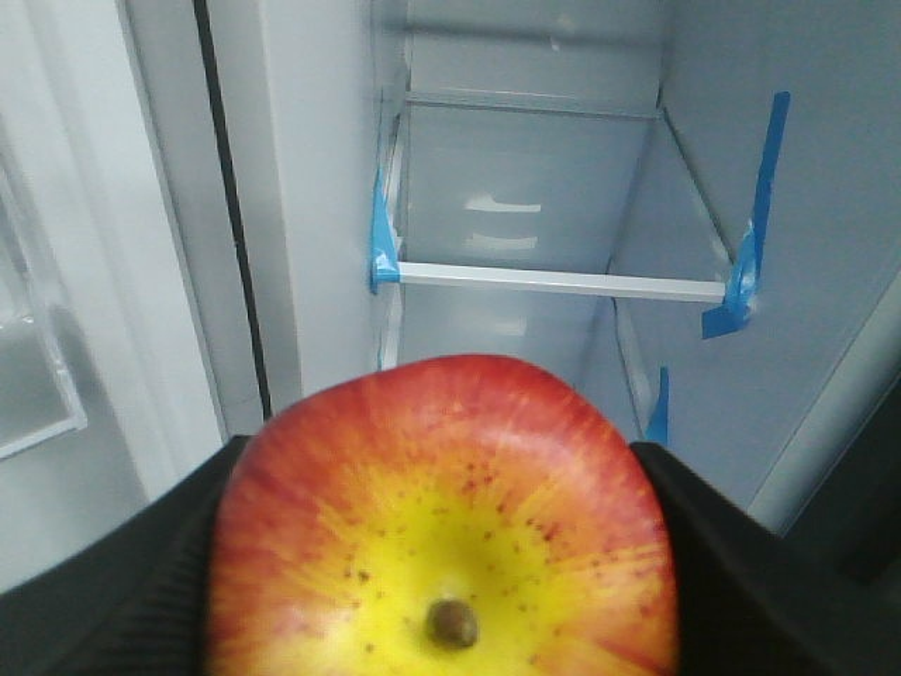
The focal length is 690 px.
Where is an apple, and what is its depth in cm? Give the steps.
Position in the image: (439, 517)
Edges: (217, 515), (660, 515)
Size in pixels = 660 − 217 = 443 px
Physical size ≈ 5.8 cm
Distance = focal length × physical size / size in pixels = 690 × 5.8 / 443 = 9.0 cm
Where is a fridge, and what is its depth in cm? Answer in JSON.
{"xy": [273, 200], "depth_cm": 31.6}
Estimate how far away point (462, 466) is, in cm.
8.8
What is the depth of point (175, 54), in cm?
22.3
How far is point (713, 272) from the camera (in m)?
0.600
